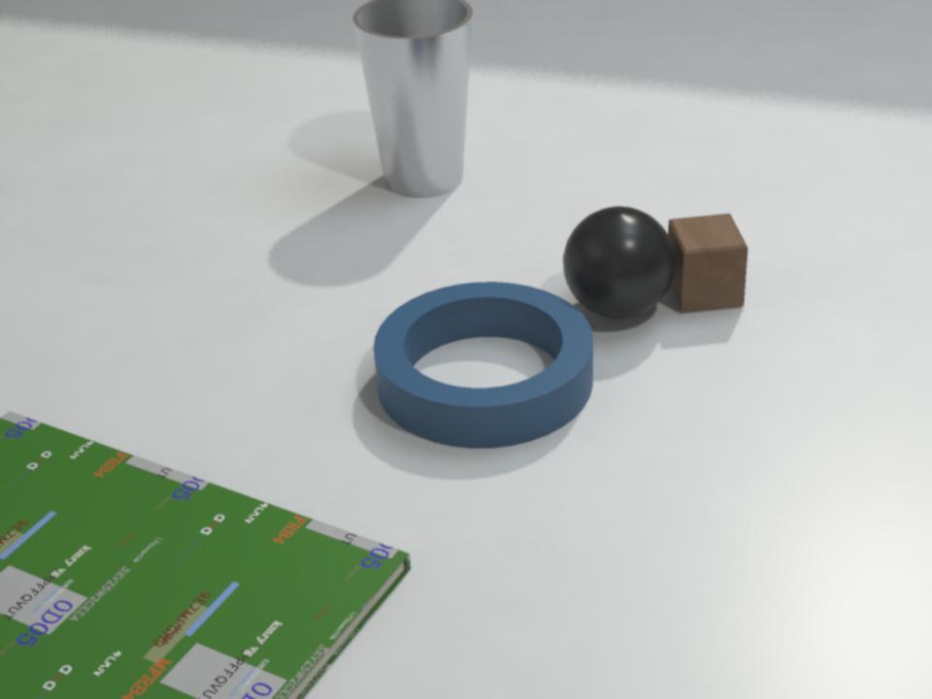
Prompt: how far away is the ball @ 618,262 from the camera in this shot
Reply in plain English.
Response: The ball @ 618,262 sits about 29.4 inches away.

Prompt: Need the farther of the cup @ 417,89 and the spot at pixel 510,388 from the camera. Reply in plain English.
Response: Farther: the cup @ 417,89

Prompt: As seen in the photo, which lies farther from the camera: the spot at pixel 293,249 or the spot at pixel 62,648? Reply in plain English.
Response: That's the spot at pixel 293,249.

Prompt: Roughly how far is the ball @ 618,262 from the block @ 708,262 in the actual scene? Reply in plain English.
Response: That's roughly 2.0 inches.

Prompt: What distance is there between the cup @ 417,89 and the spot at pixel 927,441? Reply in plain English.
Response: About 13.3 inches.

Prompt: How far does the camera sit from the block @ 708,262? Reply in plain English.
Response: 30.3 inches or so.

